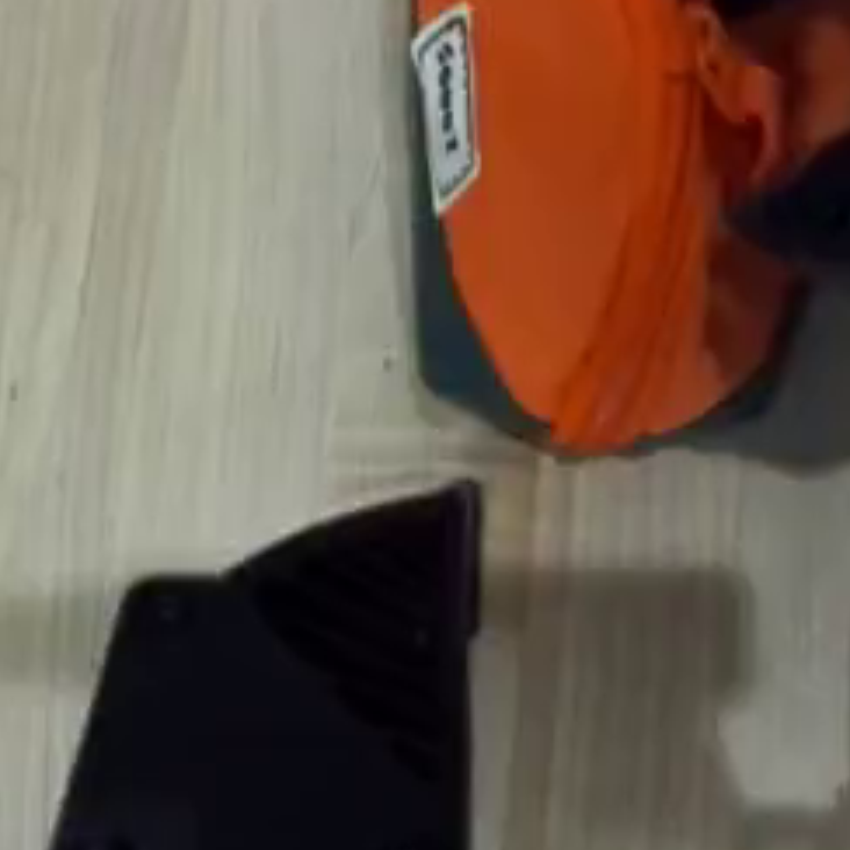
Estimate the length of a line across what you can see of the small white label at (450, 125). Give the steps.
Actual span ≈ 3.6 cm
Edges: (438, 17), (458, 197)
Apparent span = √((458 - 438)² + (197 - 17)²) = 181 px
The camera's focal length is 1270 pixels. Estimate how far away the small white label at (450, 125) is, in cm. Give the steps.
Distance from the camera = focal length · actual span / apparent span = 1270 · 3.6 / 181 = 25.3 cm
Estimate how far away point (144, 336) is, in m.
0.286
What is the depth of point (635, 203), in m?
0.222
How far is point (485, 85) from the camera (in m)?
0.239
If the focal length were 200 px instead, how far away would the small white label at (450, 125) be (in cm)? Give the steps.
Distance from the camera = focal length · actual span / apparent span = 200 · 3.6 / 181 = 4.0 cm
